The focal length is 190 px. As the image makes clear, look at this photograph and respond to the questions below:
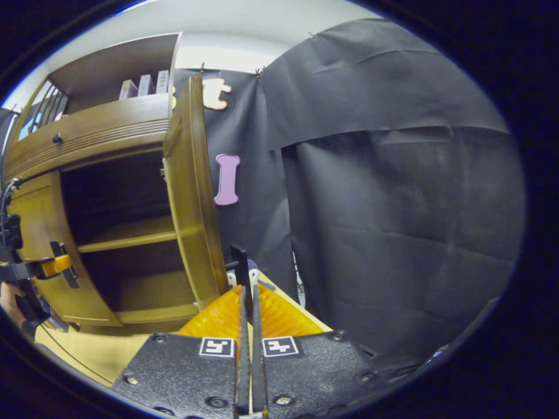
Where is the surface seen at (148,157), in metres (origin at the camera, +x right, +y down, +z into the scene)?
(-0.295, -0.140, 0.337)

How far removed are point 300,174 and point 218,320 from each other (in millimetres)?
743

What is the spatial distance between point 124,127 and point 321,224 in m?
0.68

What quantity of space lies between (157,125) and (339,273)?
719mm

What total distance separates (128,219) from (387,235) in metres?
0.84

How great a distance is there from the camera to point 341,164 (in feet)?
1.91

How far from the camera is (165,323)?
327 mm

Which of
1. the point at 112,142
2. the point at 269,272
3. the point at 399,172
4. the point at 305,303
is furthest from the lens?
the point at 269,272

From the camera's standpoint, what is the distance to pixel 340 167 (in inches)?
23.05

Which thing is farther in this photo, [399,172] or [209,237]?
[399,172]

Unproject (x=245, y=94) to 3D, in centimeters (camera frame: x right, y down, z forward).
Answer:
(-17.1, -80.3, 93.2)

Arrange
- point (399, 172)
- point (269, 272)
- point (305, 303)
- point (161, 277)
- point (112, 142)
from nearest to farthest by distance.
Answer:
point (112, 142), point (399, 172), point (161, 277), point (305, 303), point (269, 272)

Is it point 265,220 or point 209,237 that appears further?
point 265,220

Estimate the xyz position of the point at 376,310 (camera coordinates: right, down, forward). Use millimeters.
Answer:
(347, 372, 482)

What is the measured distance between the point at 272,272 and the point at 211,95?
4.055ft

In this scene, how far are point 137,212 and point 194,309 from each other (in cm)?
41.4

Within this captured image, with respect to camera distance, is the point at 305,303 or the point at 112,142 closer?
the point at 112,142

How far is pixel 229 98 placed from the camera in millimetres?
890

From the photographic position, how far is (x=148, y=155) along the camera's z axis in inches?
12.38

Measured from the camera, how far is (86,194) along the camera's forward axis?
1.258 feet

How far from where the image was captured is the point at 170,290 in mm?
467

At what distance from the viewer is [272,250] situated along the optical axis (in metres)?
1.05

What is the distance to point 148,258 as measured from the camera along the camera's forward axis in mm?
573
